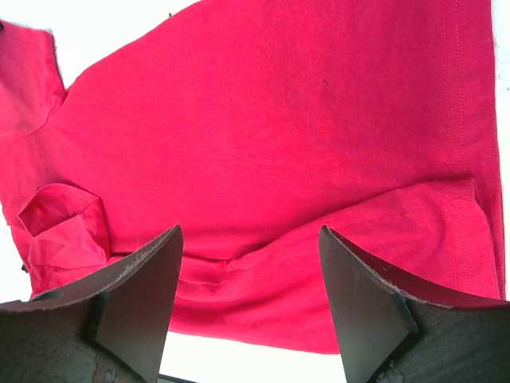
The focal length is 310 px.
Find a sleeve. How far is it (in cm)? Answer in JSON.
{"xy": [33, 89], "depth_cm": 37.5}
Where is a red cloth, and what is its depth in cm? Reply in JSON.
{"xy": [257, 123], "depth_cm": 24.6}
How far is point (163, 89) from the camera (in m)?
0.281
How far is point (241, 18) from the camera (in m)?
0.228
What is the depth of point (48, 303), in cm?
6.5
